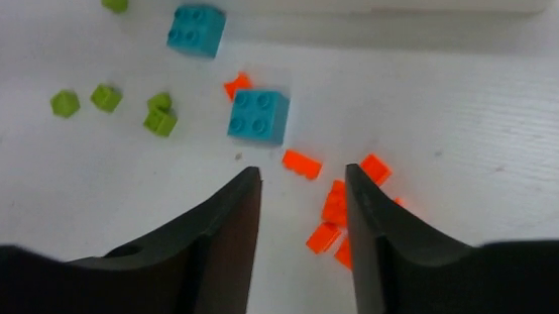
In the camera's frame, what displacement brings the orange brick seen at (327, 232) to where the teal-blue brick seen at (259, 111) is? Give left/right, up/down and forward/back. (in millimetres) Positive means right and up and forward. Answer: -42, +69, +25
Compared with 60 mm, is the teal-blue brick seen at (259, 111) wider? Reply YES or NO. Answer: NO
